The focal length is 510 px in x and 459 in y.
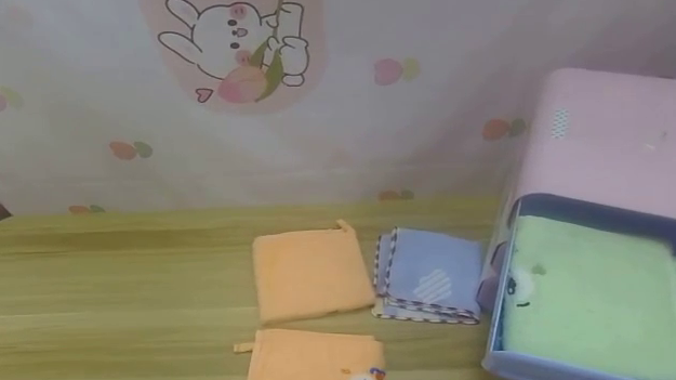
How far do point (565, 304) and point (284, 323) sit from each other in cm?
29.2

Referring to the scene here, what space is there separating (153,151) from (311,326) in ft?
0.98

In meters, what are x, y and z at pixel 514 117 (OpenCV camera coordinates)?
(0.204, -0.091, 0.618)

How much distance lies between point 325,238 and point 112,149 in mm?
286

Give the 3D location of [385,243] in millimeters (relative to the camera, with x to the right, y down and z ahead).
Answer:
(58, 74, 630)

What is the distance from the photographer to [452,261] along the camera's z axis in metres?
0.60

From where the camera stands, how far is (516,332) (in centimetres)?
37.7

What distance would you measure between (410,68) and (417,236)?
21.8 cm

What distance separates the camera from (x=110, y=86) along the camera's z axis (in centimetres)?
53.6

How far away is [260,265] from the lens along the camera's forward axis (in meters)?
0.61

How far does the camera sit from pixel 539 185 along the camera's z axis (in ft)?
1.42

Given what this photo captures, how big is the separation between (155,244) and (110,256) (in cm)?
5.8

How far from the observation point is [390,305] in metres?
0.57

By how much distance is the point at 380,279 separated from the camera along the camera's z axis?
0.59m

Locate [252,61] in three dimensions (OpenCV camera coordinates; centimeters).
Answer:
(-9.0, -14.7, 53.8)

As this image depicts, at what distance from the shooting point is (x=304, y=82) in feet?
1.85

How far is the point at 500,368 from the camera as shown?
375 mm
